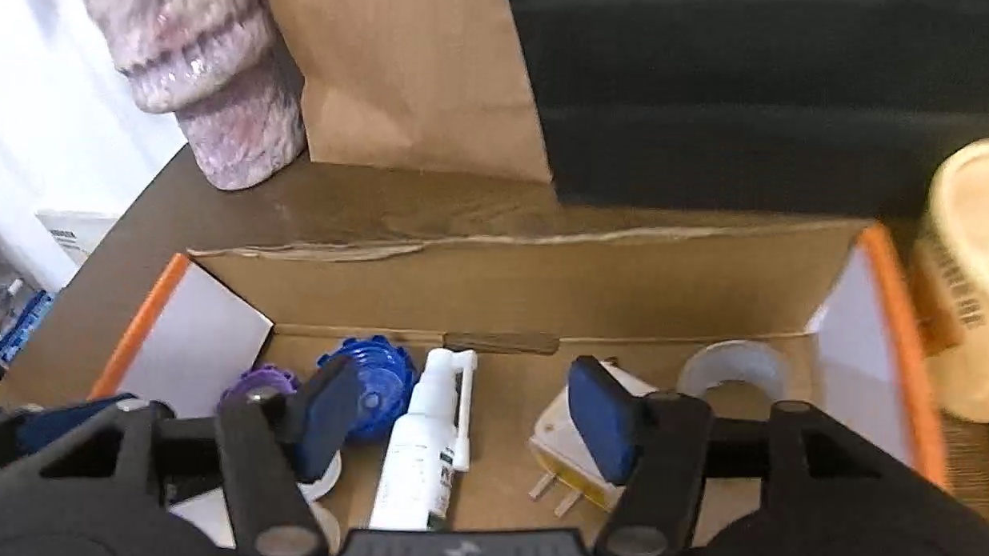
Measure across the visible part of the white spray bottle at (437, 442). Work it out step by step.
True size: about 3.3 cm
Edges: (391, 432), (468, 450)
Size in the image = sqrt((468 - 391)^2 + (450 - 432)^2) = 79 px
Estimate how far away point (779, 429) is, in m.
0.08
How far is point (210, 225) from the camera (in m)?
0.45
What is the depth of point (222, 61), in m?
0.39
